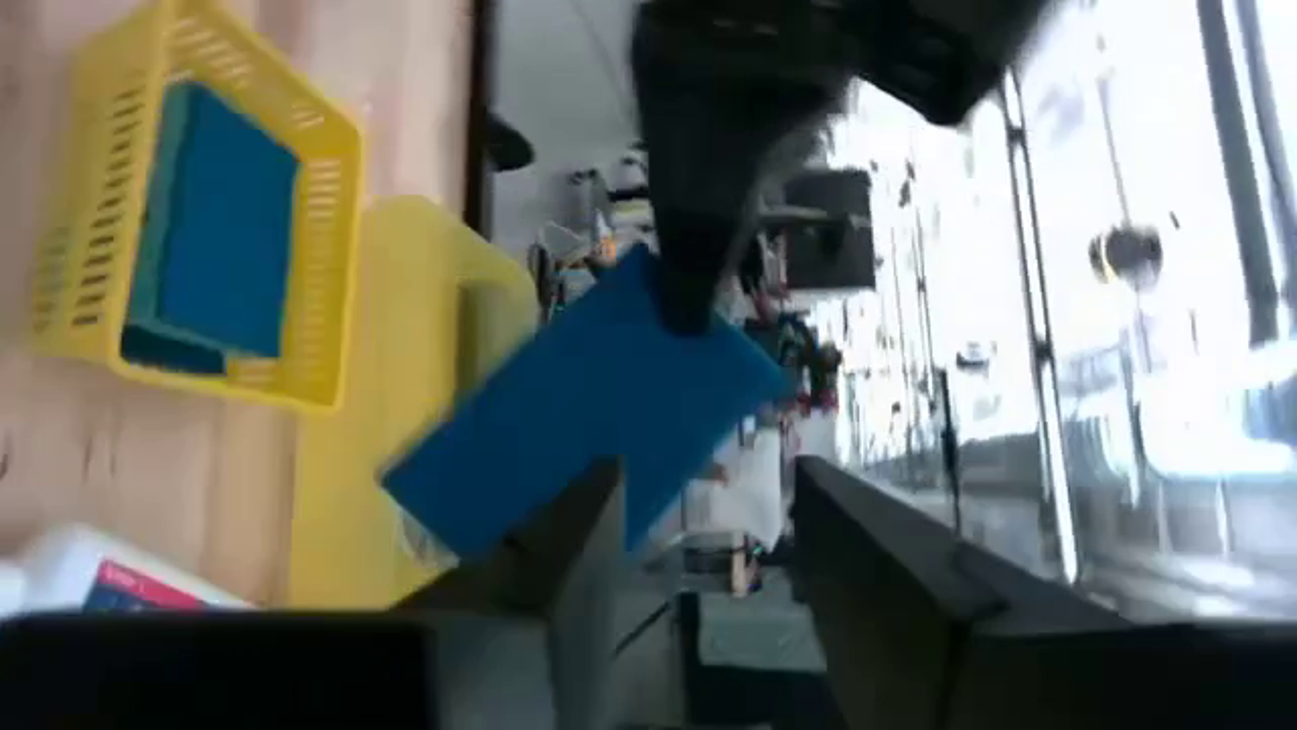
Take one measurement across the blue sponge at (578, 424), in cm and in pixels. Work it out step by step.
Physical span ≈ 5.9 cm
Opposite edges: (515, 356), (660, 512)
Span in the image = √((660 - 515)² + (512 - 356)²) = 213 px
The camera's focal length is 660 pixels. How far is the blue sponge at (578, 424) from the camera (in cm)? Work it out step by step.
Depth = focal length · physical span / span in the image = 660 · 5.9 / 213 = 18.3 cm
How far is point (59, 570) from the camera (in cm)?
21.6
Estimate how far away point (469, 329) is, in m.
0.541
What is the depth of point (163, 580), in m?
0.249
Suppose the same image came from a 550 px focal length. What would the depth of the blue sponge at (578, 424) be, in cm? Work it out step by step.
Depth = focal length · physical span / span in the image = 550 · 5.9 / 213 = 15.2 cm
